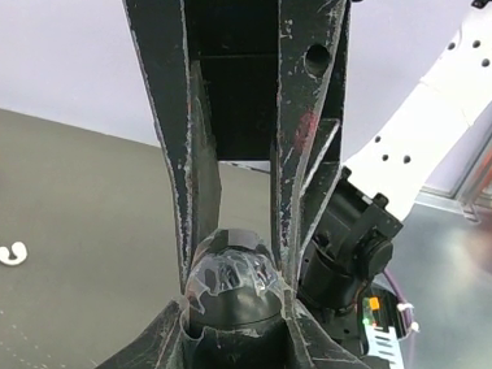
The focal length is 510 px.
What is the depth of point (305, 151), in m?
0.154
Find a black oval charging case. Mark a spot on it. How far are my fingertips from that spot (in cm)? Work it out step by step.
Where the fingertips would meet: at (237, 311), depth ≈ 14.9 cm
Black oval charging case: at (230, 300), depth ≈ 11.0 cm
Forward = object depth - fingertip depth = 11.0 - 14.9 = -3.9 cm
Right of the fingertips ≈ -0.2 cm
Down from the fingertips ≈ -0.7 cm
Straight-line distance = sqrt(forward^2 + right^2 + down^2) = sqrt((-3.9)^2 + (-0.2)^2 + (-0.7)^2) = 4.0 cm
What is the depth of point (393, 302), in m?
0.599
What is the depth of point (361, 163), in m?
0.470
